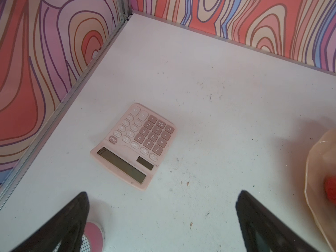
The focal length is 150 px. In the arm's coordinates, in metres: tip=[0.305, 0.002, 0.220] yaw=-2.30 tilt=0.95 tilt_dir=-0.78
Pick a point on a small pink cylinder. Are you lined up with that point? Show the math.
Small pink cylinder: at (93, 237)
Spot straight below the gripper: (151, 200)
Error right in the image ≈ -0.087 m
Error up in the image ≈ -0.044 m
Image right, in the arm's axes = (cos(yaw), sin(yaw)) = (cos(-2.30), sin(-2.30)) = (-0.666, -0.746)
Image up, in the arm's axes = (-sin(yaw), cos(yaw)) = (0.746, -0.666)
Move = error right * image right + error up * image up = -0.087 * (-0.666, -0.746) + (-0.044) * (0.746, -0.666) = (0.025, 0.094) m
Target = tip + move = (0.305, 0.002) + (0.025, 0.094) = (0.330, 0.096) m
Distance to move = sqrt(0.025^2 + 0.094^2) = 0.097 m
Lined up (within 0.02 m)? 0.097 >= 0.02, so no
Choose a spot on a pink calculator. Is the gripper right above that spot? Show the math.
Pink calculator: at (133, 144)
Spot straight below the gripper: (151, 200)
Error right in the image ≈ -0.039 m
Error up in the image ≈ 0.093 m
Image right, in the arm's axes = (cos(yaw), sin(yaw)) = (cos(-2.30), sin(-2.30)) = (-0.666, -0.746)
Image up, in the arm's axes = (-sin(yaw), cos(yaw)) = (0.746, -0.666)
Move = error right * image right + error up * image up = -0.039 * (-0.666, -0.746) + 0.093 * (0.746, -0.666) = (0.095, -0.033) m
Target = tip + move = (0.305, 0.002) + (0.095, -0.033) = (0.400, -0.031) m
Distance to move = sqrt(0.095^2 + (-0.033)^2) = 0.101 m
Lined up (within 0.02 m)? 0.101 >= 0.02, so no
